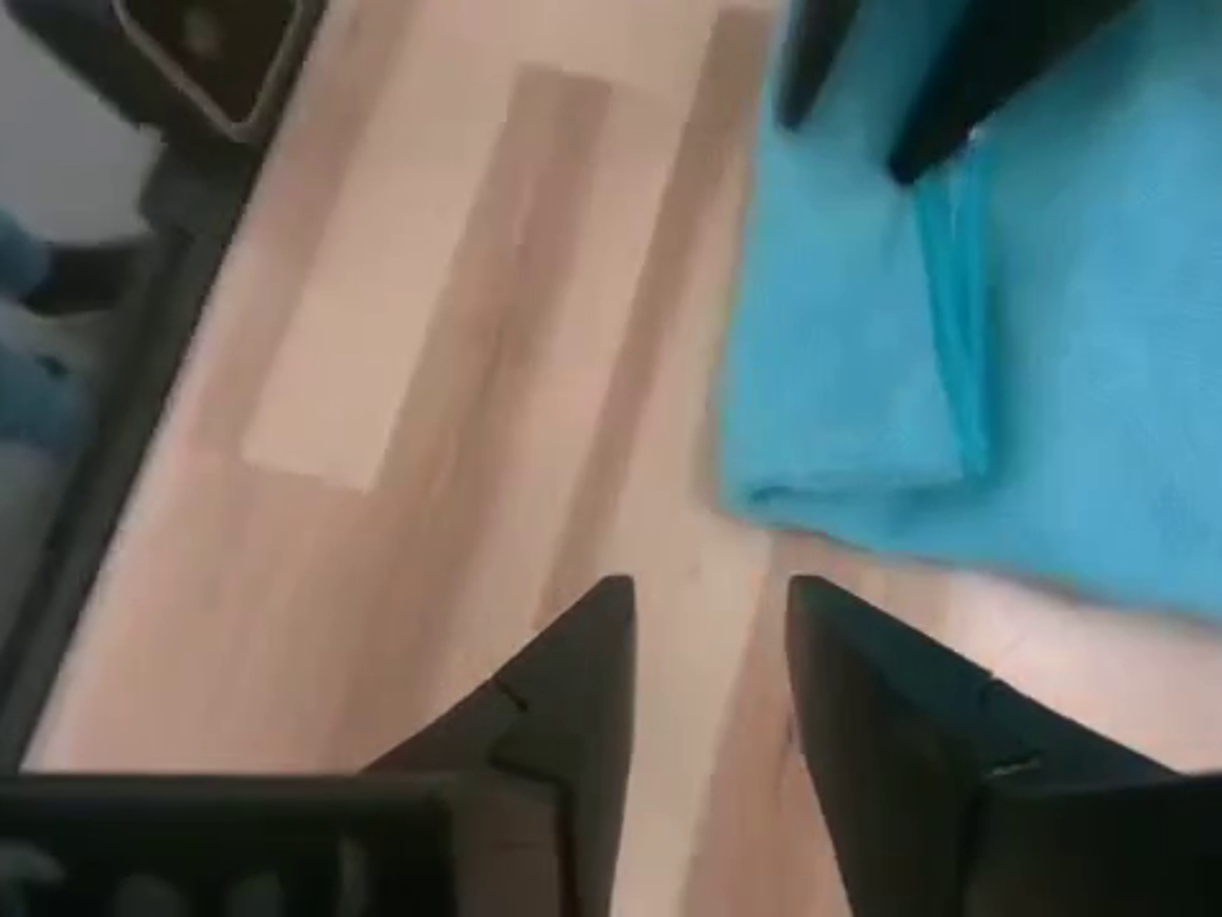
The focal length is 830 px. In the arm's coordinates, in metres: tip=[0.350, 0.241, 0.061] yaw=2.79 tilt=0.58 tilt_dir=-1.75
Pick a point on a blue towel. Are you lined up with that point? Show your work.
Blue towel: pixel (1083, 378)
Going straight down, the gripper lands at: (713, 617)
Offset right in the image: about 0.079 m
Offset up in the image: about 0.050 m
Image right, in the arm's axes = (cos(yaw), sin(yaw)) = (cos(2.79), sin(2.79)) = (-0.939, 0.344)
Image up, in the arm's axes = (-sin(yaw), cos(yaw)) = (-0.344, -0.939)
Move = offset right * image right + offset up * image up = 0.079 * (-0.939, 0.344) + 0.050 * (-0.344, -0.939) = (-0.091, -0.020) m
New position = tip + move = (0.350, 0.241) + (-0.091, -0.020) = (0.259, 0.221) m
Length of the move = sqrt((-0.091)^2 + (-0.020)^2) = 0.093 m
Lined up (within 0.02 m)? 0.093 >= 0.02, so no
